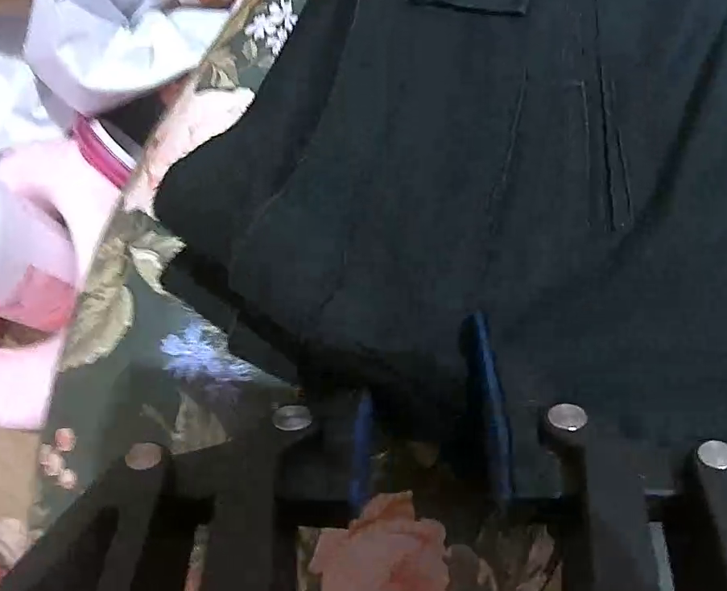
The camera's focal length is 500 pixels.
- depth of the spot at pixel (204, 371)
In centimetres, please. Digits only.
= 13.3
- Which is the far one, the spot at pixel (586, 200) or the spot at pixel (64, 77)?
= spot at pixel (64, 77)
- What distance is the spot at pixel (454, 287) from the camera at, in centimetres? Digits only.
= 11.2
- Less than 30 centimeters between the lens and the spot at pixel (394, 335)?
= Yes.
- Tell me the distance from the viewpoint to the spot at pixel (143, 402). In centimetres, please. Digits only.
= 13.0
